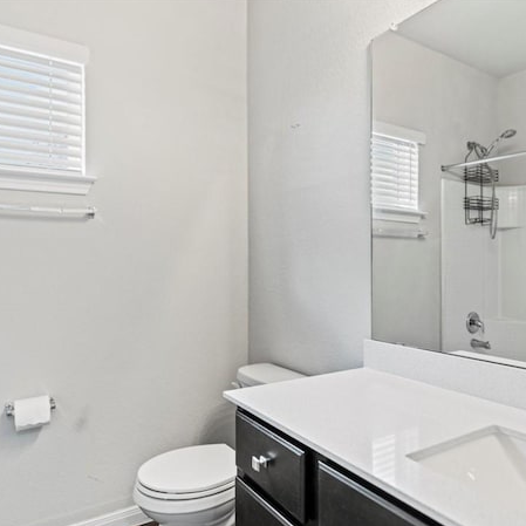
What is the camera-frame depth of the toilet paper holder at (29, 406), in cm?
172.1
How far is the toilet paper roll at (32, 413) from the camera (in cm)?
170.9
